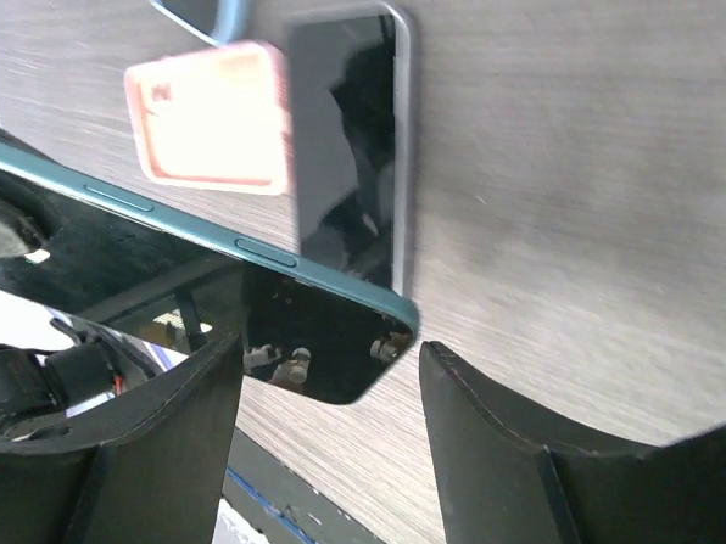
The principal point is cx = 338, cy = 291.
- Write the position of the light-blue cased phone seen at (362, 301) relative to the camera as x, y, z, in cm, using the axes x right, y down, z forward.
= (0.7, 0.3, 13.8)
